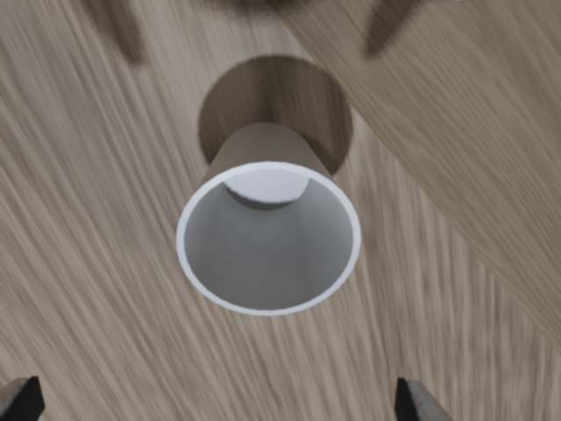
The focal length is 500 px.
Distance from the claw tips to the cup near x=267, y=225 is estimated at 152 mm.
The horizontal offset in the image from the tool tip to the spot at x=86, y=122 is 87 mm to the left.
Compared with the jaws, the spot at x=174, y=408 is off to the left.
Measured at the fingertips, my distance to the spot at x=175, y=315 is 206 mm.
